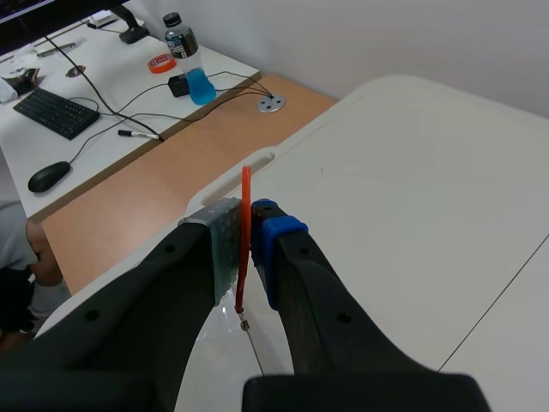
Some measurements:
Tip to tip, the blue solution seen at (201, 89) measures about 0.088 meters.
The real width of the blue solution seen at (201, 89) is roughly 0.059 meters.
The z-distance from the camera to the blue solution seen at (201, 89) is 0.882 meters.
